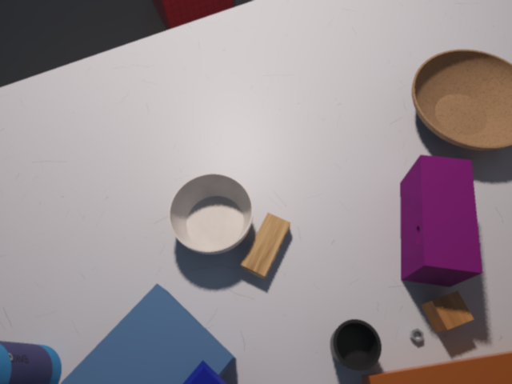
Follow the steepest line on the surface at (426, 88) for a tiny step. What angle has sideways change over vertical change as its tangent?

~53 deg

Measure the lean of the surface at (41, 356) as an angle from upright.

~0 deg

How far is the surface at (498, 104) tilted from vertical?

~59 deg

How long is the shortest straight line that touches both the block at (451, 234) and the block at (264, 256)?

~0.105 metres

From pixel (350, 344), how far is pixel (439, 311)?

~0.076 metres

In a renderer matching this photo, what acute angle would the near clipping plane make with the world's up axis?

~65 deg

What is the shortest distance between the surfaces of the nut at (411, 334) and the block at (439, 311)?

~0.012 metres

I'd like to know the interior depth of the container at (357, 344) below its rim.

~0.023 metres

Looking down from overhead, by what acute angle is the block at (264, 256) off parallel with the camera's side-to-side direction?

~64 deg

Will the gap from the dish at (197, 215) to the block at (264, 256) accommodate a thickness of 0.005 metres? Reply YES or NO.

YES

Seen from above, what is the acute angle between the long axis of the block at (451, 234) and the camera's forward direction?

~12 deg

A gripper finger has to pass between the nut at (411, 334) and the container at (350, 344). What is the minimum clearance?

~0.034 metres

